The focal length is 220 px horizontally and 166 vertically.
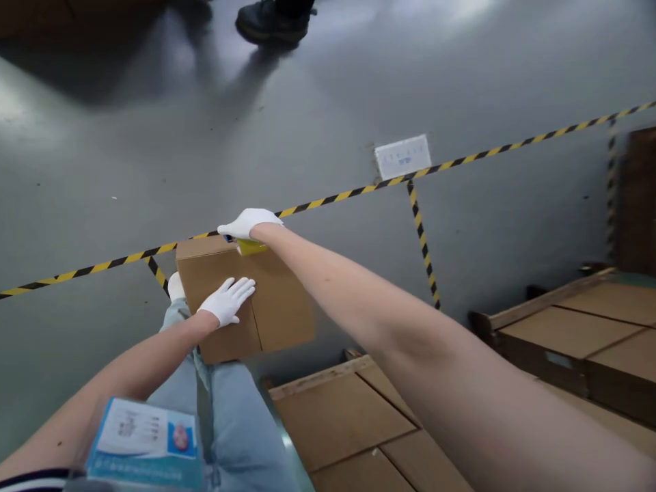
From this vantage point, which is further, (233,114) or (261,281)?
(233,114)

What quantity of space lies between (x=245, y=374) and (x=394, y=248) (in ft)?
4.011

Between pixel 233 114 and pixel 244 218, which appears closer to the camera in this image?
pixel 244 218

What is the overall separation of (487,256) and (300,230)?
1.605m

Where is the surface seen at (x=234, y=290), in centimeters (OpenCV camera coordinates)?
(-22.0, 15.7, 52.9)

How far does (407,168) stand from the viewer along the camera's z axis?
1.480m

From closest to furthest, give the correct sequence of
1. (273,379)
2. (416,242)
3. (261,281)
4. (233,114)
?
(261,281)
(233,114)
(273,379)
(416,242)

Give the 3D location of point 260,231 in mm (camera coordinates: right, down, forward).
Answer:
(-97, -30, 342)

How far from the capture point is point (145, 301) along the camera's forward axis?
76.4cm

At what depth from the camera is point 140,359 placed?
229 mm

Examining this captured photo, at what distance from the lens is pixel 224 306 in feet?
1.590

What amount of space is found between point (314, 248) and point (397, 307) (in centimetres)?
12.3

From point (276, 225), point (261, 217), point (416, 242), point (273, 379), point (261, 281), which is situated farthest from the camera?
point (416, 242)

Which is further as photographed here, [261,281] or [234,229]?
[261,281]

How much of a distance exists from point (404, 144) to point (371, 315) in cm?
139.8

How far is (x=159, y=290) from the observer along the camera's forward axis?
2.578 ft

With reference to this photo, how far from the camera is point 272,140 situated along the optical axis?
37.47 inches

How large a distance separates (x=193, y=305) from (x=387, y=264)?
1251 millimetres

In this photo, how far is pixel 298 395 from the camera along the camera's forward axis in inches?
52.72

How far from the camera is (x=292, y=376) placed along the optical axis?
1.319 metres

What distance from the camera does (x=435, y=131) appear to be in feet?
4.836

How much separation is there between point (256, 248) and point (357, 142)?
103.0 cm

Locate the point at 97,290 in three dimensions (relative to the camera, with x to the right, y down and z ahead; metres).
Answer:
(-0.944, 0.274, 0.628)
